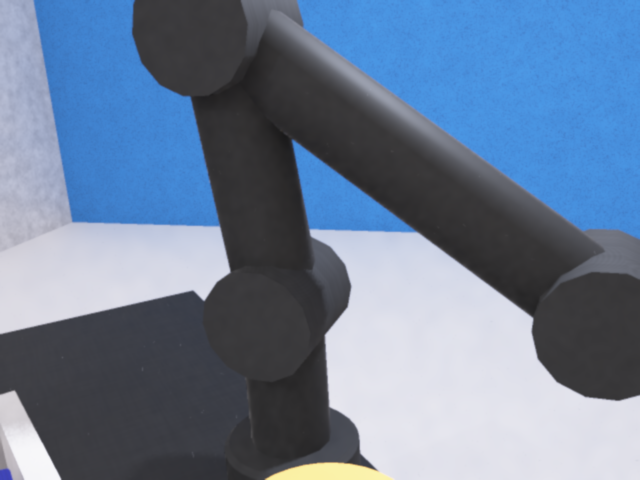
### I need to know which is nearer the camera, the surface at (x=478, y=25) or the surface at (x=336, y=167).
The surface at (x=336, y=167)

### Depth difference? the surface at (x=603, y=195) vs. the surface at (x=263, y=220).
About 107.2 in

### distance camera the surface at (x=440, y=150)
About 14.7 in

